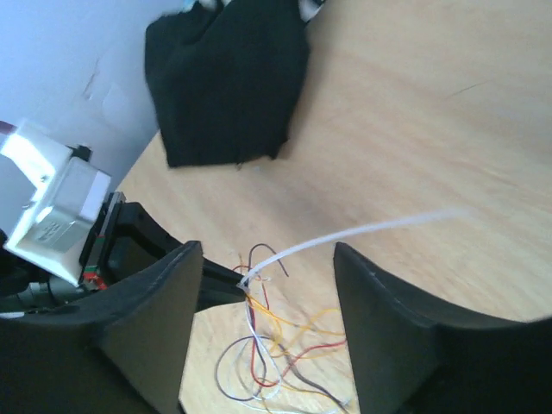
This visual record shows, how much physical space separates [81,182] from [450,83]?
1.323 ft

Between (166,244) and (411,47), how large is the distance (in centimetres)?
40.0

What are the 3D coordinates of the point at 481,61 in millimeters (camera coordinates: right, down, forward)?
(236, -171, 388)

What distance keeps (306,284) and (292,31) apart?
0.358m

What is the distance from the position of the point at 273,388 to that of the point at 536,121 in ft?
1.331

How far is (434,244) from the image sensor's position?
0.354m

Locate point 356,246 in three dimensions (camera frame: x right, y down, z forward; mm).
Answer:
(92, 44, 398)

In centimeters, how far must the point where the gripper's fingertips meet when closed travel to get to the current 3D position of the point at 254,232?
33.7

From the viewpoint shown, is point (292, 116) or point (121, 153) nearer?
point (292, 116)

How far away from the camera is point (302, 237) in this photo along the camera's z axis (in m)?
0.441

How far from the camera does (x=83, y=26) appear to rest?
0.587 m

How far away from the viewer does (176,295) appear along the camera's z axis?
11.1 cm

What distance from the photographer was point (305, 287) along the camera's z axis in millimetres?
416

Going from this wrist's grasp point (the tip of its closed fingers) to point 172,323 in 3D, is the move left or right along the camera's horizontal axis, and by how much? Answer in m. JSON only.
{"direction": "left", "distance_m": 0.028}

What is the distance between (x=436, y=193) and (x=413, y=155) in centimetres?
5.5

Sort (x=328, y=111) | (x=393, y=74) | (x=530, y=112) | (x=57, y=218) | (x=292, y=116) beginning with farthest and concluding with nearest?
(x=292, y=116) > (x=328, y=111) > (x=393, y=74) > (x=530, y=112) > (x=57, y=218)

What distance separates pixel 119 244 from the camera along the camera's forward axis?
0.745 feet

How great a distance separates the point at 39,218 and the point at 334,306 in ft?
1.001

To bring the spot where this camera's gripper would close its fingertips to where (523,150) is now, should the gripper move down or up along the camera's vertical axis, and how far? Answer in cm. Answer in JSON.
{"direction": "up", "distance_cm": 7.7}

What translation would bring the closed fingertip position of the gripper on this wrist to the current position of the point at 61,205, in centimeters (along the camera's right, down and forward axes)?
(-10.9, -2.0, 2.8)

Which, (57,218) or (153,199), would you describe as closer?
(57,218)

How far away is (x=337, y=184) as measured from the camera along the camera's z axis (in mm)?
438

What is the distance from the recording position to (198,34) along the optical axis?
0.509 metres

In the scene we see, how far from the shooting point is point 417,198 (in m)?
0.378

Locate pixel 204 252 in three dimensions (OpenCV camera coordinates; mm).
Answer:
(-113, 67, 524)

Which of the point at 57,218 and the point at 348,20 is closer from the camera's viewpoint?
the point at 57,218

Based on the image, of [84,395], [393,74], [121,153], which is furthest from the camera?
[121,153]
